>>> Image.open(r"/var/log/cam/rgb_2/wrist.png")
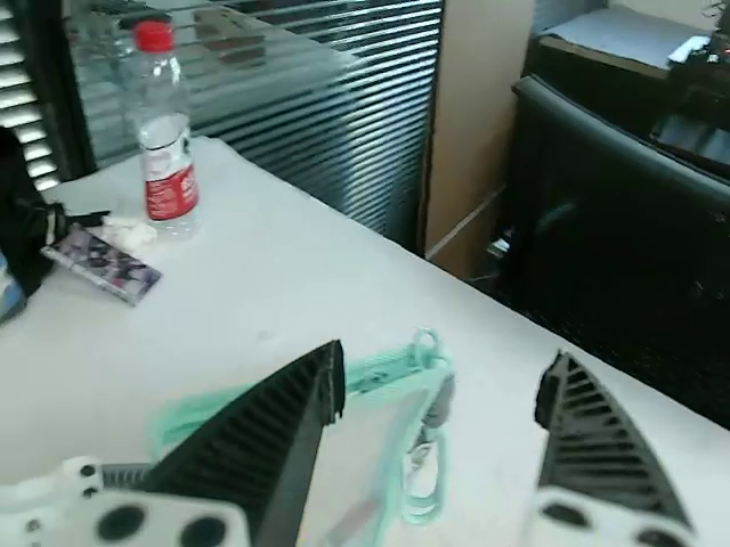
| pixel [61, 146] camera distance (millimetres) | 636 |
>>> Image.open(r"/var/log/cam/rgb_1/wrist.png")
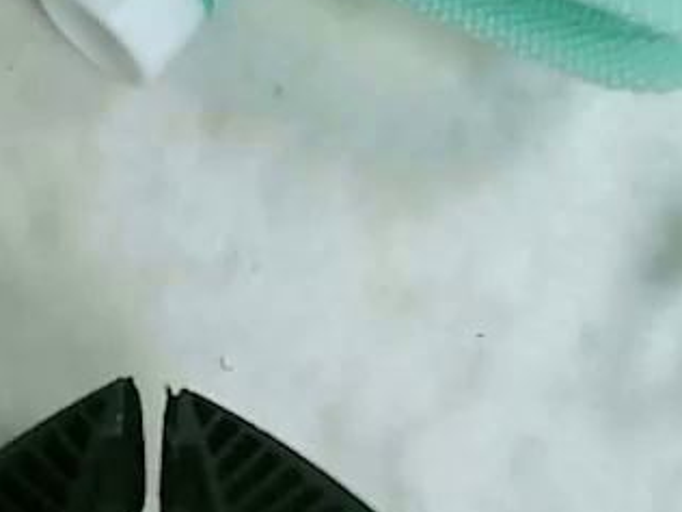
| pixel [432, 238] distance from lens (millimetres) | 154 |
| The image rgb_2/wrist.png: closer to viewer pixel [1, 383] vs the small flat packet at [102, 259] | pixel [1, 383] |
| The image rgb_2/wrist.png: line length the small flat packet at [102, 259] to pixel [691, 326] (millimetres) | 645 |
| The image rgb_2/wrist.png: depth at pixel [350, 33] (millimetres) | 966 |
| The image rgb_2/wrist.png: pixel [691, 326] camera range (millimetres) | 597 |
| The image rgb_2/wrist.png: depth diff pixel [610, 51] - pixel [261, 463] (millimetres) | 1210 |
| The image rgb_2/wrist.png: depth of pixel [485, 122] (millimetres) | 1270 |
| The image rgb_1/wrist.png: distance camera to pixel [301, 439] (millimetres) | 147 |
